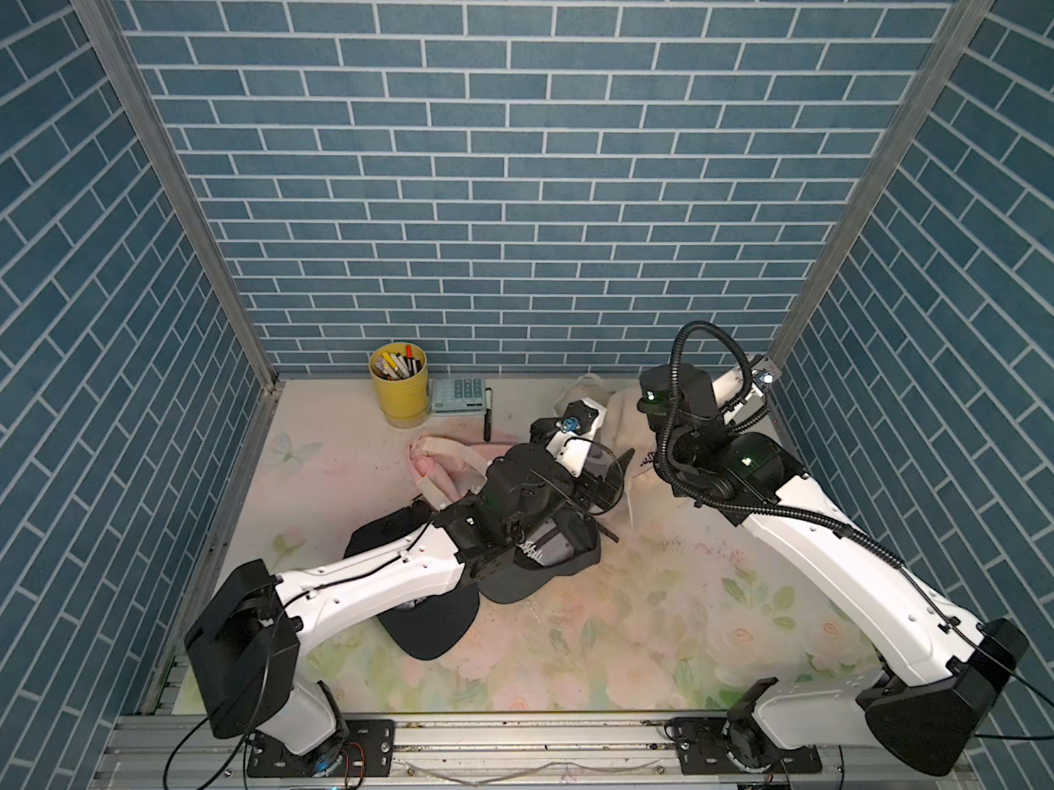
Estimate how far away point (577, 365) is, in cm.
125.3
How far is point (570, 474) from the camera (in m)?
0.642
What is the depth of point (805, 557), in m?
0.473
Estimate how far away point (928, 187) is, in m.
0.813
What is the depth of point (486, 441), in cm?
111.5
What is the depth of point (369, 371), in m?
1.030
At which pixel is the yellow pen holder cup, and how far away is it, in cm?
(399, 370), 109.7 cm
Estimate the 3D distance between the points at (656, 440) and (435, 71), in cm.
64.8
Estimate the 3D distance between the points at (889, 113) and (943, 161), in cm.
12.2
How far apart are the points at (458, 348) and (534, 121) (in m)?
0.509
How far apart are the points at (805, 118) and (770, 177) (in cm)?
9.6
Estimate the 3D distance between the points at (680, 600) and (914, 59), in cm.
91.1
